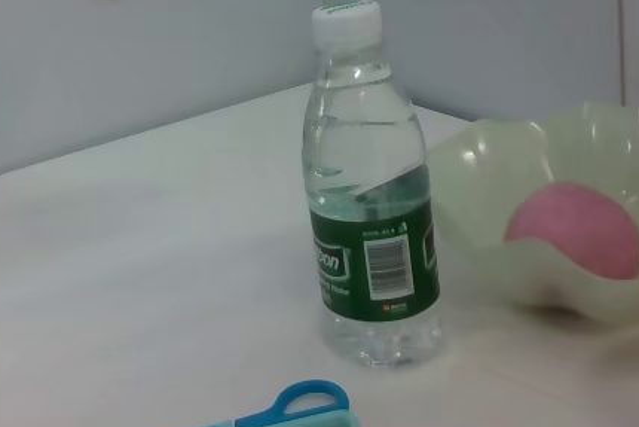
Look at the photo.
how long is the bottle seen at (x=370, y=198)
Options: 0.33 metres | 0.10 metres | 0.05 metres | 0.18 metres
0.18 metres
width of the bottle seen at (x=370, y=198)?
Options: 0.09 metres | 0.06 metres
0.06 metres
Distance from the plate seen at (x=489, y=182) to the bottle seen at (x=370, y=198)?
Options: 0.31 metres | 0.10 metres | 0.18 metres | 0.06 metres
0.18 metres
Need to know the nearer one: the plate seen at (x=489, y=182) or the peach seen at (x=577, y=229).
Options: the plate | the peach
the peach
